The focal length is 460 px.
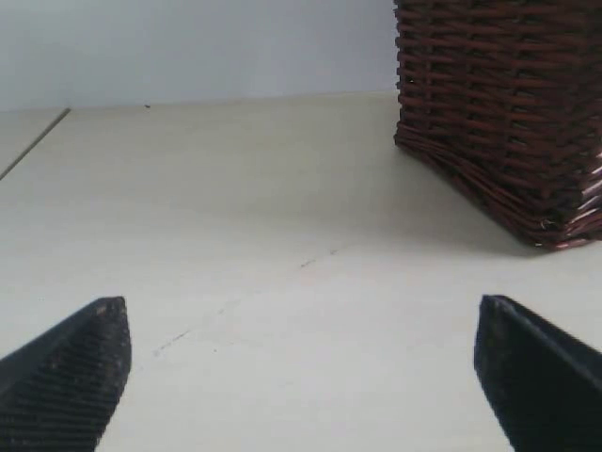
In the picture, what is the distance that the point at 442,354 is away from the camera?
30.3 cm

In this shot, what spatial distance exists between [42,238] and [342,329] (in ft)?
0.977

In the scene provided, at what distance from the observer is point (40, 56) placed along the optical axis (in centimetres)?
64.3

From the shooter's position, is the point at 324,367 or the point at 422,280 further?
the point at 422,280

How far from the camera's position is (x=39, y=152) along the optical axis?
1.904ft

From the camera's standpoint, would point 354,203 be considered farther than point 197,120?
No

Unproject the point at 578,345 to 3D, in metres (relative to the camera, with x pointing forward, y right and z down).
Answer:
(0.091, 0.055, 0.027)

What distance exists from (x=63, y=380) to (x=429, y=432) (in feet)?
0.755

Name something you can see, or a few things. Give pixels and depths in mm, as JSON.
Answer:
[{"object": "bare table", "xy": [282, 235], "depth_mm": 414}]

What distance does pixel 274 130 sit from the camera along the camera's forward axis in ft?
1.916

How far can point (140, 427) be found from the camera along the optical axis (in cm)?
28.0

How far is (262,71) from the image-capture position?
0.645 m

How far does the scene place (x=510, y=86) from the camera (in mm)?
364

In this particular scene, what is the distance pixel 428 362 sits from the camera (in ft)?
0.981

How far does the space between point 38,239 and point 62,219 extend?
0.032 meters

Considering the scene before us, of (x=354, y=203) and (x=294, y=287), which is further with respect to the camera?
(x=354, y=203)

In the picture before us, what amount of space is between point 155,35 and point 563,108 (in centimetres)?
50.4

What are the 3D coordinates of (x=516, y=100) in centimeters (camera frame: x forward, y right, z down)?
(35.7, 16.6, -8.0)
